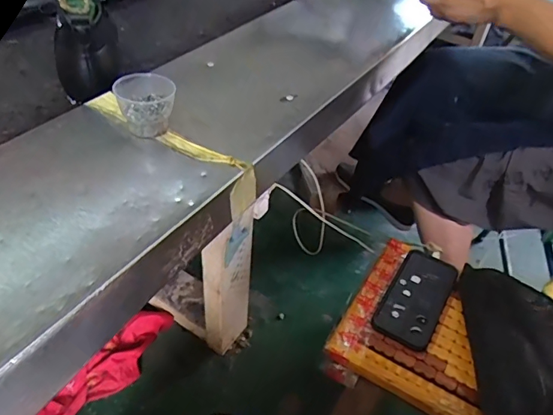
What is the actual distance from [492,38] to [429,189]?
0.388 meters

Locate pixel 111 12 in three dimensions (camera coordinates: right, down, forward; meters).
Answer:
(-0.284, -0.335, 0.803)

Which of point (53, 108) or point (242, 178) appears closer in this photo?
point (242, 178)

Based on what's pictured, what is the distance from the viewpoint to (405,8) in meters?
1.013

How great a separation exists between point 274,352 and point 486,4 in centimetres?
88.3

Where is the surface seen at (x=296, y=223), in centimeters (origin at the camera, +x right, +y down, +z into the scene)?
(4.7, 3.8, 108.7)

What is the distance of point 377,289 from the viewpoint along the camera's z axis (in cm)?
70.0

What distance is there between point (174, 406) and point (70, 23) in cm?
83.1

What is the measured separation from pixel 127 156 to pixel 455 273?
50.7 cm

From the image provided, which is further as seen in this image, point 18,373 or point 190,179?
point 190,179

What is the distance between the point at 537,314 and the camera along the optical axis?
0.657 meters

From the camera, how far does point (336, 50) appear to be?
932 millimetres

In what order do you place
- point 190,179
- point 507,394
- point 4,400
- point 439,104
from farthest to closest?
point 439,104 > point 507,394 > point 190,179 > point 4,400

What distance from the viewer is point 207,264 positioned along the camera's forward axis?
2.719 ft

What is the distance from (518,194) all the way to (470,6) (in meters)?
0.355

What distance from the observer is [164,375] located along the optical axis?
3.497 feet

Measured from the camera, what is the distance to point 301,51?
982 millimetres

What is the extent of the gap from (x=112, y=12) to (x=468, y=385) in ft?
2.619

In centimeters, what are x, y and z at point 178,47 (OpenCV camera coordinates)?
(-15.6, -25.5, 74.3)

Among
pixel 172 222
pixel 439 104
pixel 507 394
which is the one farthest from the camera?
pixel 439 104

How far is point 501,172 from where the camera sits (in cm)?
85.6

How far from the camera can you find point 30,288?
36.9 cm

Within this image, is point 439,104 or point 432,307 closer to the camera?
point 432,307
